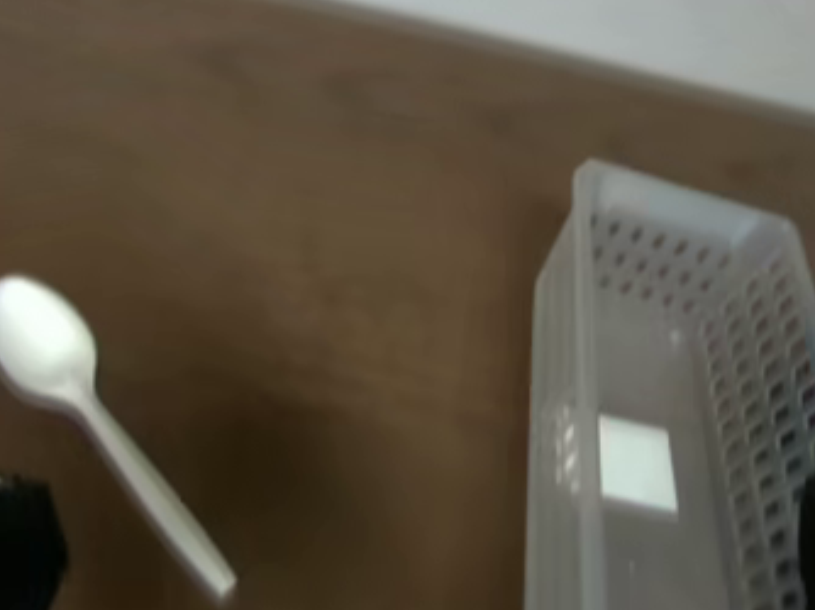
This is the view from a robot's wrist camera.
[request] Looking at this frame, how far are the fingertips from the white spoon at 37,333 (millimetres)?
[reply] 302 mm
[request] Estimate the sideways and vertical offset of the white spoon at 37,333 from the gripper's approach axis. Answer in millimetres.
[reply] Left by 168 mm, down by 117 mm
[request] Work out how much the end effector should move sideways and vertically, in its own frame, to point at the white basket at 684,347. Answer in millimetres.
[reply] Right by 154 mm, down by 188 mm
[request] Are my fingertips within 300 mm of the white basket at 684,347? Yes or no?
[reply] No
